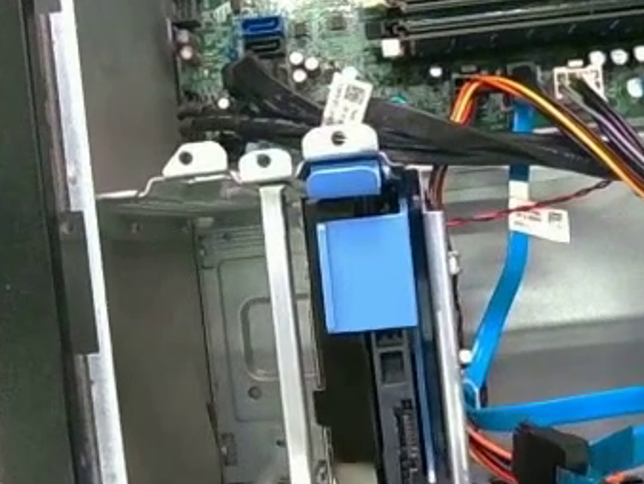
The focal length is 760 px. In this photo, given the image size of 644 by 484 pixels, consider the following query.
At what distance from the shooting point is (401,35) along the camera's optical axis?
0.978 feet

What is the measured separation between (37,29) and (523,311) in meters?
0.23

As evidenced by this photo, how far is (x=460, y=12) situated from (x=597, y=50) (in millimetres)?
58

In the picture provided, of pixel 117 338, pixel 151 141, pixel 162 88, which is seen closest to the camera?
pixel 117 338

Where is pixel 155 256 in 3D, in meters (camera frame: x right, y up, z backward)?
(-0.060, -0.005, -0.279)

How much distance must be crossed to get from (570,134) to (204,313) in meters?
0.17

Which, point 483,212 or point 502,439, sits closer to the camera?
point 502,439

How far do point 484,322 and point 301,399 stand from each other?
4.02 inches

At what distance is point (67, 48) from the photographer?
0.568 feet

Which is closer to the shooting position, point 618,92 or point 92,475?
point 92,475

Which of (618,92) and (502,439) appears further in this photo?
(618,92)

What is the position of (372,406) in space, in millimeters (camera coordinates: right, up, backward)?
(12, -39, -181)

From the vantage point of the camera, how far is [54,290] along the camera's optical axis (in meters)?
0.17

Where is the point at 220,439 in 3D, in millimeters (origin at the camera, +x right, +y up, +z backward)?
(-44, -86, -335)

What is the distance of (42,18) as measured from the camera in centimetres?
17.2

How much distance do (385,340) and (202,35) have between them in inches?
7.50

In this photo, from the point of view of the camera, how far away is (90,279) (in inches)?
6.82

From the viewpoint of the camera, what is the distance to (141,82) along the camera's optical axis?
27.0 centimetres

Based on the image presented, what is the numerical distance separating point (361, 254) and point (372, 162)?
21 millimetres

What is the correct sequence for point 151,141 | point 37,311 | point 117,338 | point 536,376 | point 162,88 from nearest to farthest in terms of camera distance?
1. point 37,311
2. point 117,338
3. point 151,141
4. point 162,88
5. point 536,376

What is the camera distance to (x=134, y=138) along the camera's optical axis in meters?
0.25

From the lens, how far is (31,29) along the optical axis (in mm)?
170

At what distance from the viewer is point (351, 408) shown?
0.18 meters
